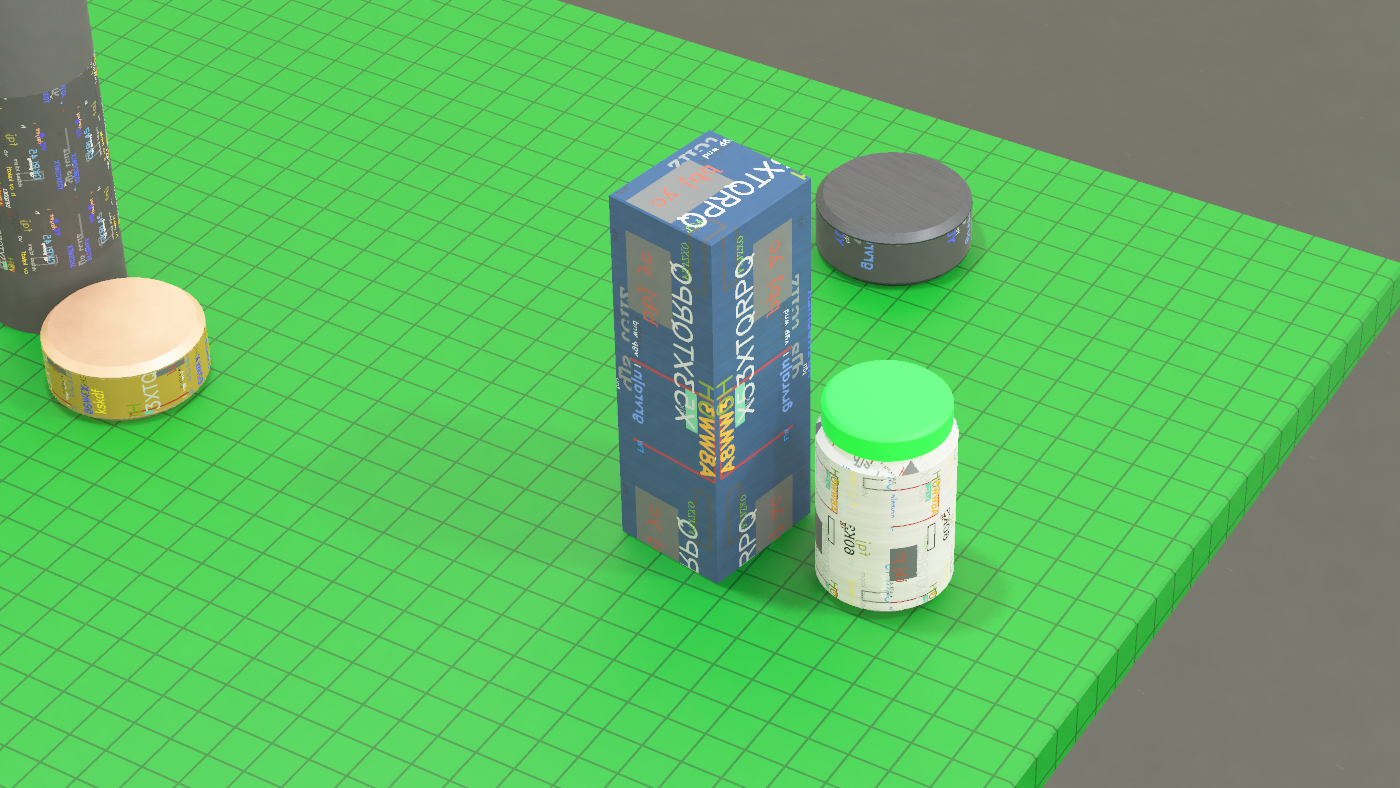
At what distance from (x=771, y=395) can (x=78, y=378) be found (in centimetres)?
37.3

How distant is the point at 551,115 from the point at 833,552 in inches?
17.91

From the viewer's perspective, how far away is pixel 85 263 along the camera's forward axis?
6.001ft

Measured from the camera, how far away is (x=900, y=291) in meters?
1.864

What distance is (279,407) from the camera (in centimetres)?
179.4

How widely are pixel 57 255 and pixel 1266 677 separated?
1.416 metres

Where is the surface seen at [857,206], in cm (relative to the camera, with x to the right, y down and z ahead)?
(8.5, -10.1, 186.6)

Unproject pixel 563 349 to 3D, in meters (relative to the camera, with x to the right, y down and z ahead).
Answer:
(-0.072, -0.023, 1.829)

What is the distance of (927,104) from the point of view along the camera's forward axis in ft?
11.916

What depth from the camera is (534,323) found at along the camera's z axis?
1.847 meters

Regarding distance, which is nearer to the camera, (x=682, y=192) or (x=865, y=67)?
(x=682, y=192)

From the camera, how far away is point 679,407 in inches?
64.14

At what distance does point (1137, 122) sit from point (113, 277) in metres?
1.920

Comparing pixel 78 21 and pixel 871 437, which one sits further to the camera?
pixel 78 21

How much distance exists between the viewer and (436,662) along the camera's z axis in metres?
1.639

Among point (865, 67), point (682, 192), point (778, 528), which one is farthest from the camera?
point (865, 67)

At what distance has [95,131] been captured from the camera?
179.8 centimetres

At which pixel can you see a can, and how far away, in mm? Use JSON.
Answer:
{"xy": [893, 219], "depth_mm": 1856}
